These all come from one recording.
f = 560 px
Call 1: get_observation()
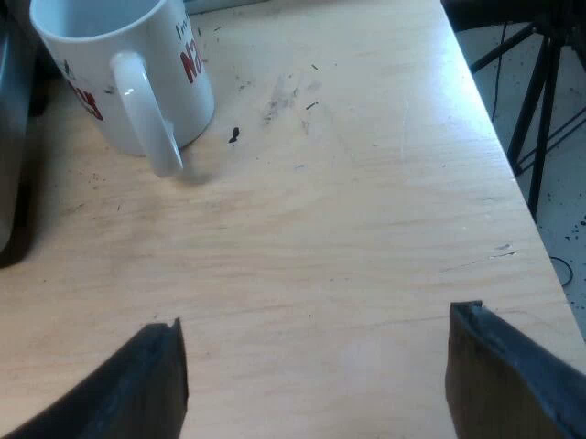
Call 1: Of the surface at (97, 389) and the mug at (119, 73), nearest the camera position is the surface at (97, 389).
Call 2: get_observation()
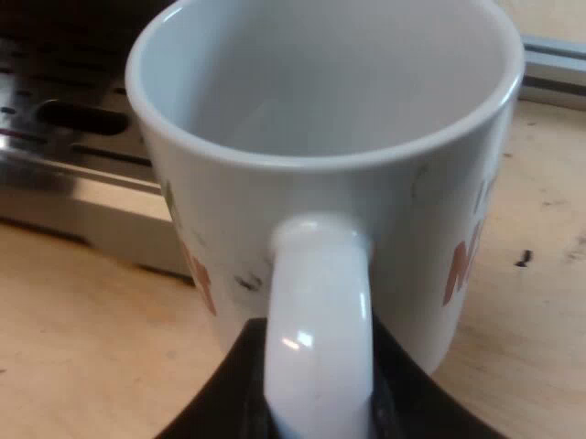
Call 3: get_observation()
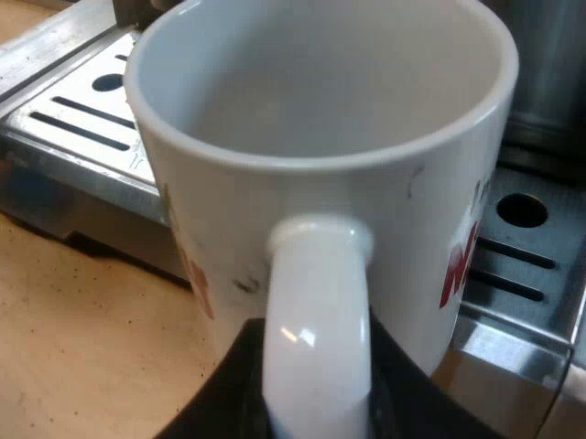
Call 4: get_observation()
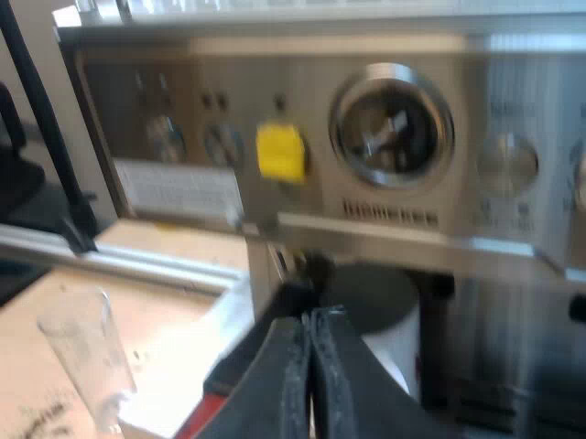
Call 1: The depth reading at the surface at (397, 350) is 28.4 centimeters.
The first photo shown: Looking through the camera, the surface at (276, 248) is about 32.5 centimeters away.
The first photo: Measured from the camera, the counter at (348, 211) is 33.3 centimeters away.
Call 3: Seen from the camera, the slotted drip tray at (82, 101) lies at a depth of 30.0 centimeters.
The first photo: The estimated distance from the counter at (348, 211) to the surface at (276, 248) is 4.8 centimeters.
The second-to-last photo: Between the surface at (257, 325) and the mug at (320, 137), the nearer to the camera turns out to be the surface at (257, 325).
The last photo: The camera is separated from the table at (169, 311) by 61.1 centimeters.
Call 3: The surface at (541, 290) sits 20.1 centimeters from the camera.
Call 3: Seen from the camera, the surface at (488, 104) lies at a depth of 10.3 centimeters.
